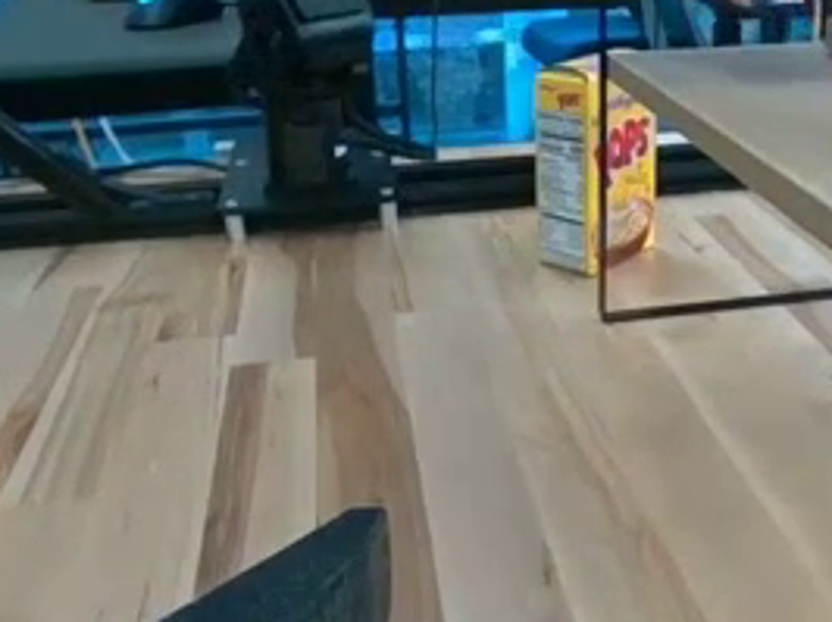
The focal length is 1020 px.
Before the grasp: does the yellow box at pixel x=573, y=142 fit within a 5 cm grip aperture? No
